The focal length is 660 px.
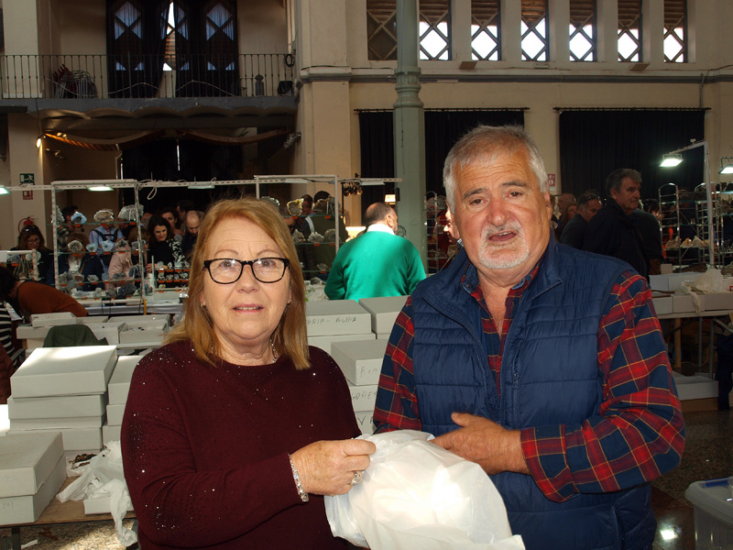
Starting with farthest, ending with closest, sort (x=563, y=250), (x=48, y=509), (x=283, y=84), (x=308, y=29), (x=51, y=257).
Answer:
(x=283, y=84) > (x=308, y=29) > (x=51, y=257) > (x=48, y=509) > (x=563, y=250)

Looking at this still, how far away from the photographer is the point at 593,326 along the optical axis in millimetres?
1421

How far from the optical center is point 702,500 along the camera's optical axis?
2115mm

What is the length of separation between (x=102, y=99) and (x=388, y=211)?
10.0 meters

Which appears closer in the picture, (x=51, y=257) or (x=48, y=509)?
(x=48, y=509)

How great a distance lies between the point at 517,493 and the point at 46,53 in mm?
14994

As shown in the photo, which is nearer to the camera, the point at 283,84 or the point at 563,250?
the point at 563,250

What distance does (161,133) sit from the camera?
13758 millimetres

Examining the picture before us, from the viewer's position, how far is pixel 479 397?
151 cm

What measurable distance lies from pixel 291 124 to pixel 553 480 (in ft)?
43.3

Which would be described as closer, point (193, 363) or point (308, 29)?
point (193, 363)

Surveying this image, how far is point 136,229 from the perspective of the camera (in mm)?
7031

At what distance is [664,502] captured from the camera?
3516 millimetres

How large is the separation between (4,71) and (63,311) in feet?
33.9

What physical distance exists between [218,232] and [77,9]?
16.2 meters

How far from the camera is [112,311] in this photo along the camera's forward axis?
6.23 metres

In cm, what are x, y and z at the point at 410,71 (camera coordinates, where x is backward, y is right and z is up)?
(-499, 33, 154)

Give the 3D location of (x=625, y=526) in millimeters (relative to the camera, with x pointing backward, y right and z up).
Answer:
(-1449, 570, -554)

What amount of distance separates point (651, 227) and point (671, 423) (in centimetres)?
568

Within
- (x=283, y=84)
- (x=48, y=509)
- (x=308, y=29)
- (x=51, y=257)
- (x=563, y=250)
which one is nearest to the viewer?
(x=563, y=250)

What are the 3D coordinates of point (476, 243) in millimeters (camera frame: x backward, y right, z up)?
(-1561, 262, 75)

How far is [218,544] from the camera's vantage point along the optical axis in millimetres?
1407

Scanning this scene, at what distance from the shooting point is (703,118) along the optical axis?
13.4m
